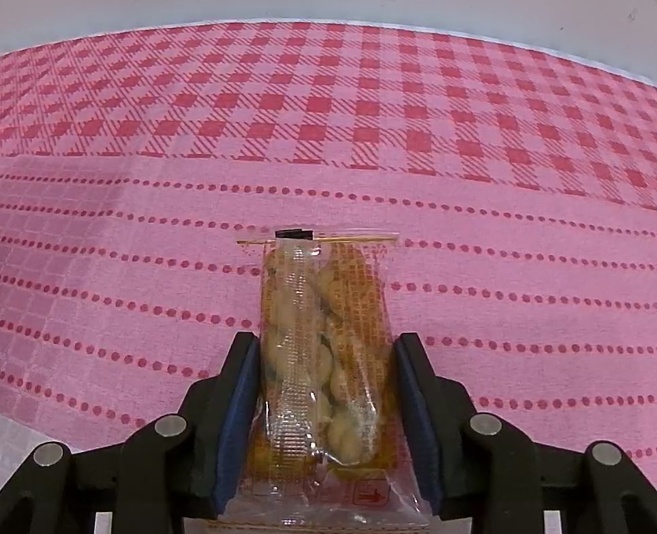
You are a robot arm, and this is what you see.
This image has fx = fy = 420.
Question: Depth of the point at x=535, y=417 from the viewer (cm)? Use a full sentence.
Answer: Seen from the camera, the point at x=535, y=417 lies at a depth of 11.5 centimetres.

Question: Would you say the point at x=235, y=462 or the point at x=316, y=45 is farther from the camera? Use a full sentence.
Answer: Checking the point at x=235, y=462 against the point at x=316, y=45, the farther from the camera turns out to be the point at x=316, y=45.

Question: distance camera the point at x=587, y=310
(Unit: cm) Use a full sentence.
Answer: The point at x=587, y=310 has a depth from the camera of 13.6 centimetres.

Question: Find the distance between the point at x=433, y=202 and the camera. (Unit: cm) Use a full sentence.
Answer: From where the picture was taken, the point at x=433, y=202 is about 16.6 centimetres away.

